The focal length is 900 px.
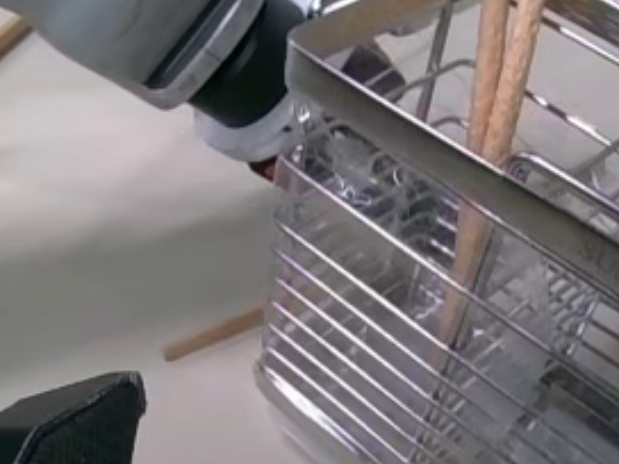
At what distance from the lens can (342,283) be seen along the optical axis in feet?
0.814

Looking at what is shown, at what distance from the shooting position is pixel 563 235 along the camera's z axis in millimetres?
171

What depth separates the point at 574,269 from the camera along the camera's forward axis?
16.9 cm

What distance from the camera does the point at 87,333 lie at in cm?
32.7

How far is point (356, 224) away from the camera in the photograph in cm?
23.1

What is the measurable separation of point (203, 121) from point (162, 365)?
0.087 metres

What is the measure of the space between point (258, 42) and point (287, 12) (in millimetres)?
13

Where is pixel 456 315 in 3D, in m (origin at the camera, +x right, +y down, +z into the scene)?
(0.035, 0.020, 0.210)

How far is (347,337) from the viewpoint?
26.3cm

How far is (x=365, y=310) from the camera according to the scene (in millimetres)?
247

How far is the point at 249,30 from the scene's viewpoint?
0.917 feet

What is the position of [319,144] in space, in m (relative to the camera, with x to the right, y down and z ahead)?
(0.003, -0.021, 0.221)

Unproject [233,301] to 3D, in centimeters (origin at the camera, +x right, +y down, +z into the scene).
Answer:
(-2.9, 2.8, 35.0)

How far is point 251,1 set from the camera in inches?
10.67

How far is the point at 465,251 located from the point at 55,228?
0.719 ft
